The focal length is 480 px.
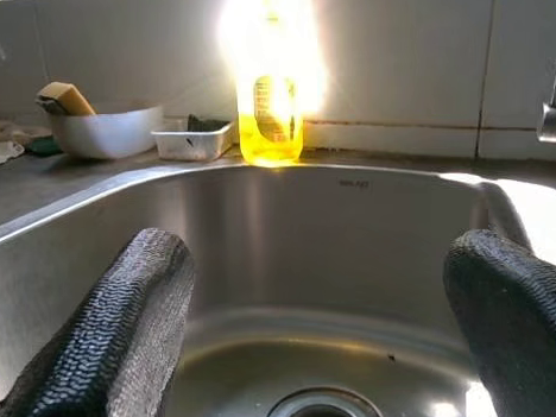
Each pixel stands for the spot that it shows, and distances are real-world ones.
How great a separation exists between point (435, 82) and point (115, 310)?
47.5 centimetres

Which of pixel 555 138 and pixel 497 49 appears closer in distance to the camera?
pixel 555 138

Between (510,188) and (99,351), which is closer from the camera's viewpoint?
(99,351)

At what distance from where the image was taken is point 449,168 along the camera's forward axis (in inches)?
18.56

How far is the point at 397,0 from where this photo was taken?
18.55 inches

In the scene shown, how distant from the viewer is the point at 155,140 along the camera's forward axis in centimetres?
56.0

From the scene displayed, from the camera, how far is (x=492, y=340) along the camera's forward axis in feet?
0.280

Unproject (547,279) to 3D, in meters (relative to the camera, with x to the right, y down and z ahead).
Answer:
(0.042, 0.011, 0.075)

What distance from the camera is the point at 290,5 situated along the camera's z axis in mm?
511

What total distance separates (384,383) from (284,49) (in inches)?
13.73

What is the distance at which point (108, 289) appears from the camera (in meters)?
0.071

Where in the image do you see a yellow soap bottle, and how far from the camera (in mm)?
(270,103), 482 mm

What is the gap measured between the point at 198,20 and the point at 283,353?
1.260ft

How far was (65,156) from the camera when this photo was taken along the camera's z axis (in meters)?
0.578

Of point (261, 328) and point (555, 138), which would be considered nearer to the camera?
point (555, 138)

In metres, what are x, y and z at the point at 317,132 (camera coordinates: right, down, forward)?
(0.044, -0.086, 0.546)

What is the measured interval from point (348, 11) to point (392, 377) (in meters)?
0.370

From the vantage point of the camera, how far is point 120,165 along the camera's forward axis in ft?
1.710
